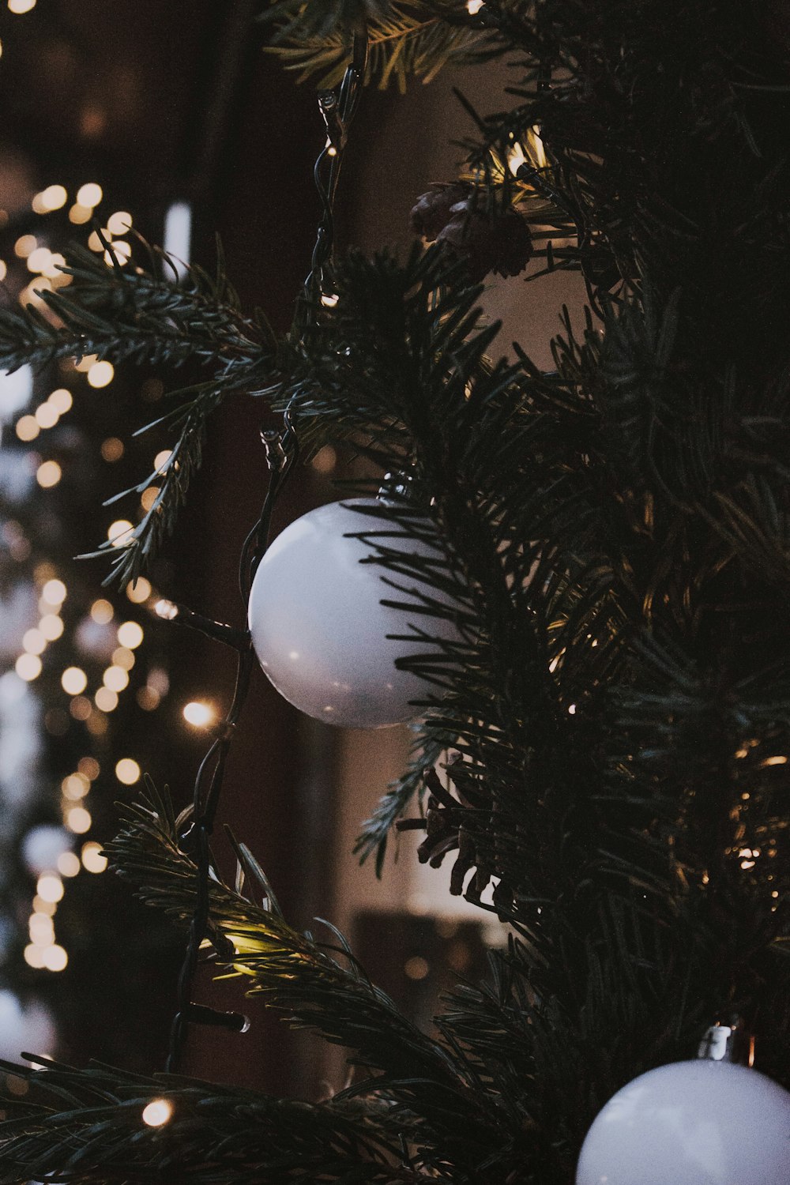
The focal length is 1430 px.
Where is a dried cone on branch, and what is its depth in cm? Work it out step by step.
Pixel: (472, 230)
Edges: (418, 198), (527, 261)
Size in the image = √((527 − 418)² + (261 − 198)²) = 126 px
Physical size ≈ 4.6 cm
Distance = focal length × physical size / size in the image = 1430 × 4.6 / 126 = 52.2 cm
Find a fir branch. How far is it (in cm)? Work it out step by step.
Pixel: (306, 981)
Edges: (125, 829), (483, 1134)
Size in the image = √((483 − 125)² + (1134 − 829)²) = 470 px
Physical size ≈ 16.9 cm
Distance = focal length × physical size / size in the image = 1430 × 16.9 / 470 = 51.4 cm
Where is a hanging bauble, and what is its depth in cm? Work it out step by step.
Pixel: (340, 618)
Edges: (319, 507), (362, 725)
Size in the image = √((362 − 319)² + (725 − 507)²) = 222 px
Physical size ≈ 7.5 cm
Distance = focal length × physical size / size in the image = 1430 × 7.5 / 222 = 48.3 cm
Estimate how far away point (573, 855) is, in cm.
45.4
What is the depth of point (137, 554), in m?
0.53
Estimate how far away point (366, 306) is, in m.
0.42
